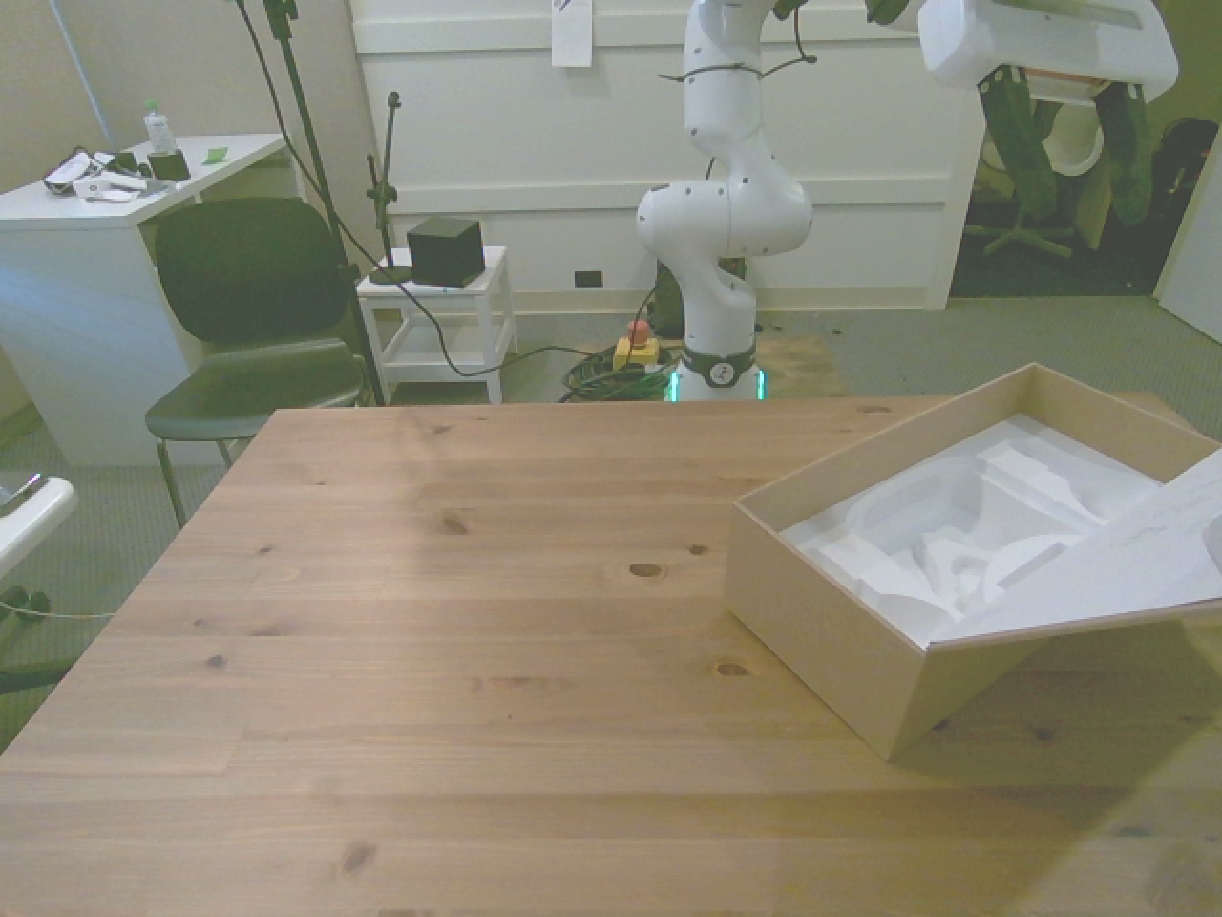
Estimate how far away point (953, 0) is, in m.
0.488
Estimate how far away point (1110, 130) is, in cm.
53.5
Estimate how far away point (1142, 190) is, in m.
0.515
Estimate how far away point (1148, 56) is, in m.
0.530
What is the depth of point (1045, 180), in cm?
48.5
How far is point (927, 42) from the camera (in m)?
0.511
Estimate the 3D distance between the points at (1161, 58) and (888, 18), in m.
0.206
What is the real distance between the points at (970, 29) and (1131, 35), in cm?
14.9
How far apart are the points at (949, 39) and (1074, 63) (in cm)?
9.3
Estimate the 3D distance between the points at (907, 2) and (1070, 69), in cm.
16.5
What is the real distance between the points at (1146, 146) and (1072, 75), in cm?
7.1
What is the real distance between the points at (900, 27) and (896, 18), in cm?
1.6
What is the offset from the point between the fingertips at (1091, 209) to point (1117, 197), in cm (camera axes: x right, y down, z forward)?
3.4, -1.6, 2.3
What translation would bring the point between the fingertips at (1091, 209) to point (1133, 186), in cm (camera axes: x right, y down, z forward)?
3.7, -2.0, 1.2
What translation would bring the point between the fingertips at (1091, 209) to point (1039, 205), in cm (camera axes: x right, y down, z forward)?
-4.4, 0.3, -1.5
